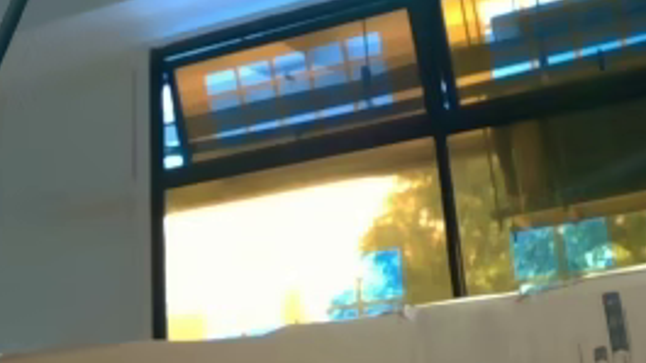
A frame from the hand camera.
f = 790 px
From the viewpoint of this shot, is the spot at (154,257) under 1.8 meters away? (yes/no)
No
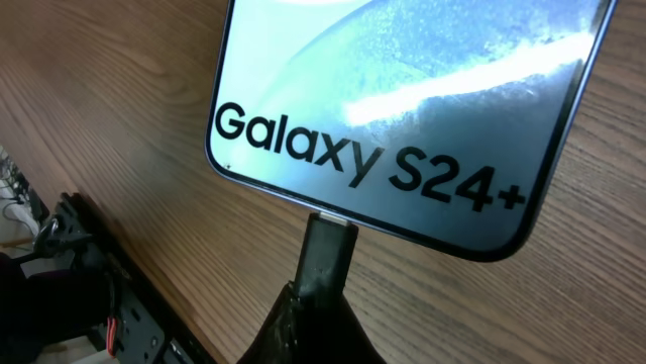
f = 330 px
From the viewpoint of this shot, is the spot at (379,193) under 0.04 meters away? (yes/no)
No
